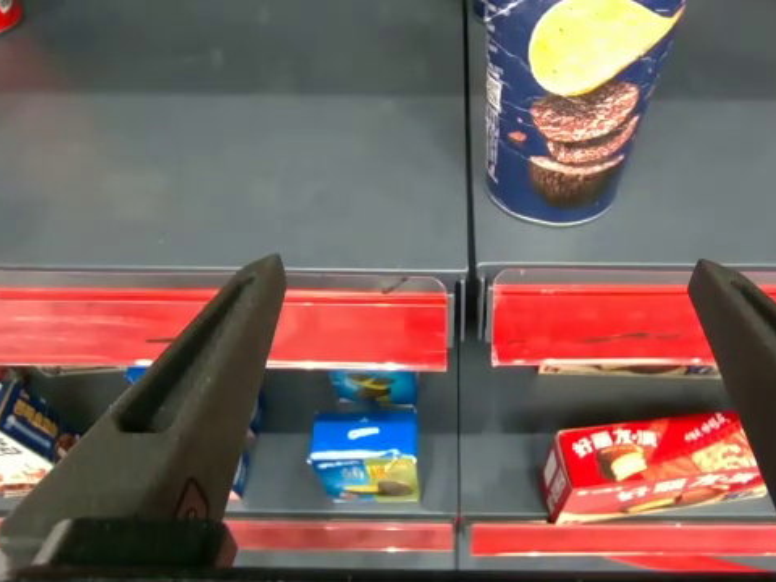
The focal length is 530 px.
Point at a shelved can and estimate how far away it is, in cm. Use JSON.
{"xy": [576, 49], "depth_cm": 20.1}
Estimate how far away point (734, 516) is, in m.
0.564
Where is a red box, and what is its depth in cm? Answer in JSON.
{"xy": [629, 468], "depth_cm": 49.4}
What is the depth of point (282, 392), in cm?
62.9
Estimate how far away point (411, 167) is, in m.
0.287
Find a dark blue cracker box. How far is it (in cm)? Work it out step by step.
Location: (364, 442)
Edges: (309, 455), (416, 455)
Apparent size = 416 − 309 = 107 px
Actual size ≈ 9.6 cm
Depth = focal length × actual size ÷ apparent size = 530 × 9.6 ÷ 107 = 47.6 cm
